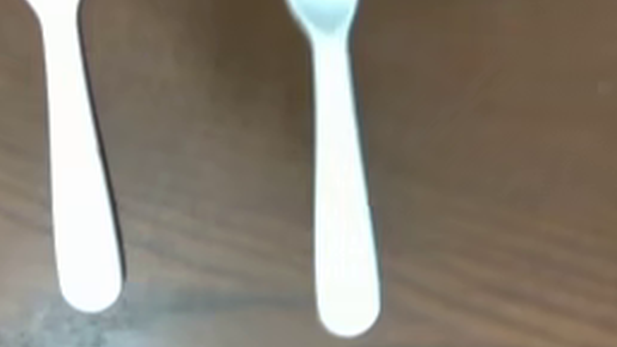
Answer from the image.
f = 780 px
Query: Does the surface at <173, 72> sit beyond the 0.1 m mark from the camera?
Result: yep
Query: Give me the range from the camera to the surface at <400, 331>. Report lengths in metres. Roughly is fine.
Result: 0.29 m
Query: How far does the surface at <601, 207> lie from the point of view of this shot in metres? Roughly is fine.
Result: 0.30 m
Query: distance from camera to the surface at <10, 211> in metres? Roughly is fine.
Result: 0.26 m
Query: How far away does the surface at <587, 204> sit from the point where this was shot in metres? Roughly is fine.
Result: 0.29 m
